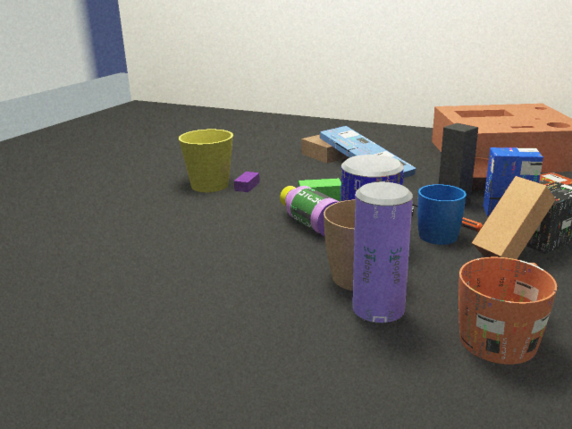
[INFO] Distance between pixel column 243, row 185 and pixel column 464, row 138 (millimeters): 341
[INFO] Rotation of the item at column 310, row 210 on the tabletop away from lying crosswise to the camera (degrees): 57
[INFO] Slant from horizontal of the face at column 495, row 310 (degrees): 87
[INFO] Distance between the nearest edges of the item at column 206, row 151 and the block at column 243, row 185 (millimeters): 16
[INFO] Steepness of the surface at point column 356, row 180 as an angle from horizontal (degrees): 90
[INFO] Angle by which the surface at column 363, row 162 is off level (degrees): 0
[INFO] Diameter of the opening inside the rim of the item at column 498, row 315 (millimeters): 79
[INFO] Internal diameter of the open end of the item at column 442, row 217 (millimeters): 54
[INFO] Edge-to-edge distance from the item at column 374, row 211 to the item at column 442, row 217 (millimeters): 146
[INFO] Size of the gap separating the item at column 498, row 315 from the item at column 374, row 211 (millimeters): 50
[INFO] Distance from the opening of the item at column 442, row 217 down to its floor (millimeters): 58
